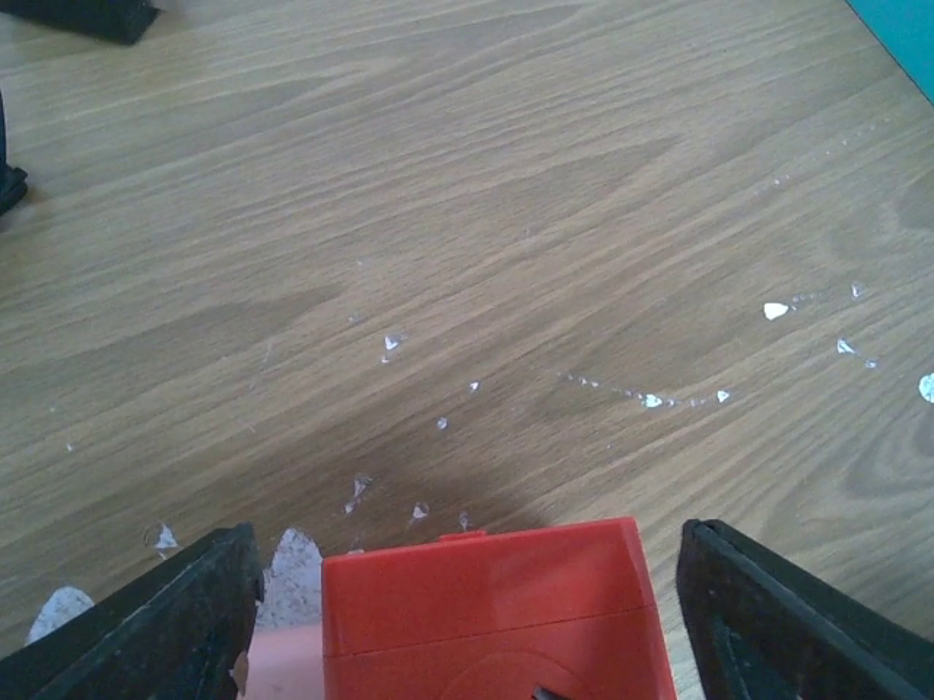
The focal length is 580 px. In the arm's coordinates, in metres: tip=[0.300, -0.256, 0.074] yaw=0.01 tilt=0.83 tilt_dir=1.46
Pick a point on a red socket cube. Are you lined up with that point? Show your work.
Red socket cube: pixel (488, 613)
Spot straight below the gripper: (466, 562)
Offset right in the picture ≈ 0.003 m
Offset up in the picture ≈ -0.008 m
Picture right, in the arm's axes = (cos(yaw), sin(yaw)) = (cos(0.01), sin(0.01)) = (1.000, 0.010)
Picture up, in the arm's axes = (-sin(yaw), cos(yaw)) = (-0.010, 1.000)
Move = offset right × picture right + offset up × picture up = 0.003 × (1.000, 0.010) + (-0.008) × (-0.010, 1.000) = (0.003, -0.008) m
Target = tip + move = (0.300, -0.256) + (0.003, -0.008) = (0.303, -0.264) m
Distance to move = √(0.003² + (-0.008)²) = 0.009 m
Lined up (within 0.02 m)? 0.009 < 0.02, so yes
